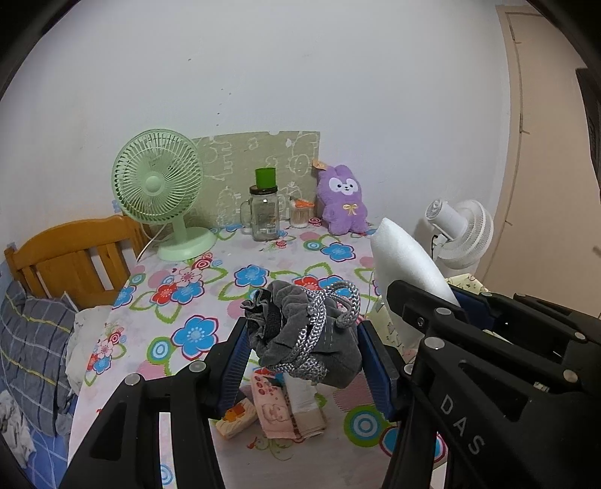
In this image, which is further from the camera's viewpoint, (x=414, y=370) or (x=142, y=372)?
(x=142, y=372)

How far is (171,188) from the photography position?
39.9 centimetres

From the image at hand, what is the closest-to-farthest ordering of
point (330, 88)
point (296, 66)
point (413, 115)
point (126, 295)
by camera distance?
point (126, 295), point (296, 66), point (330, 88), point (413, 115)

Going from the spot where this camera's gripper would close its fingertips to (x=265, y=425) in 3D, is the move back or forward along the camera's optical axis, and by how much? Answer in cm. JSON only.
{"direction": "forward", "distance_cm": 6.6}

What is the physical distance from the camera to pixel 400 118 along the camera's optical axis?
2.090 ft

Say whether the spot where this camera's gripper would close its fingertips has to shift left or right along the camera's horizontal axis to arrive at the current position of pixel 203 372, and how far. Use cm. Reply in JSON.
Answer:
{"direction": "left", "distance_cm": 3.4}

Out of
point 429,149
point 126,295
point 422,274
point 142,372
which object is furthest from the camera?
point 429,149

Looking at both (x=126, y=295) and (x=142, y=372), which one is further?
(x=126, y=295)

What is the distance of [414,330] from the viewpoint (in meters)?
0.112

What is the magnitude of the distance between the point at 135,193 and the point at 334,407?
1.691ft

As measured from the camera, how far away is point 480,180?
2.781ft

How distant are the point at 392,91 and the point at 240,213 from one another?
66.2cm

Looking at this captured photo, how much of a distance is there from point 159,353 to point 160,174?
1.086ft

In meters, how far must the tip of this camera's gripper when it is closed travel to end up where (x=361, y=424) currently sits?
0.193

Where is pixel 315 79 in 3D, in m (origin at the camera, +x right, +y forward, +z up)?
(0.037, 0.523, 0.540)

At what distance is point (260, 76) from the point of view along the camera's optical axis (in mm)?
488

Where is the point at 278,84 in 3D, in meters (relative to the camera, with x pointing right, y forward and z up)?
(-0.069, 0.512, 0.508)

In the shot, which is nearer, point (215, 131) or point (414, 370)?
point (414, 370)

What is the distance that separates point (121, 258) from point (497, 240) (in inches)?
68.48

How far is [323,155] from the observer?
2.172 ft

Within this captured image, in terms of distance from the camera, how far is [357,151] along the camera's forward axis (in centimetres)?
67.6

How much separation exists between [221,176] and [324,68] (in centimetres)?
46.0

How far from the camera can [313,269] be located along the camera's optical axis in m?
0.498

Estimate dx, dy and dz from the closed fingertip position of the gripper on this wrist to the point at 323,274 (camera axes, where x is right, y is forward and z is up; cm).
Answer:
(4.3, 35.2, 1.0)

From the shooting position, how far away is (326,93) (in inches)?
21.85

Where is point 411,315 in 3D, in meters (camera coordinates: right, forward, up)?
(0.051, 0.099, -0.025)

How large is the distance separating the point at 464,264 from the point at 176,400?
35.24 inches
